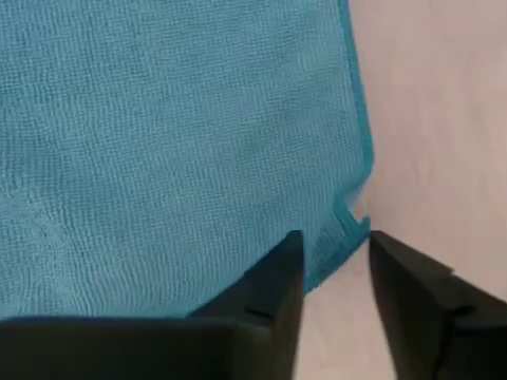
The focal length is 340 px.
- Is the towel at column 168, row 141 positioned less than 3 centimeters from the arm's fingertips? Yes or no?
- No
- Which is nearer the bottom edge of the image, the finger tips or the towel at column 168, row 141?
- The finger tips
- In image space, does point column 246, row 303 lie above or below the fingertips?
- Below
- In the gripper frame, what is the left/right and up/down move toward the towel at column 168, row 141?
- 6.2 centimeters left, 2.9 centimeters up
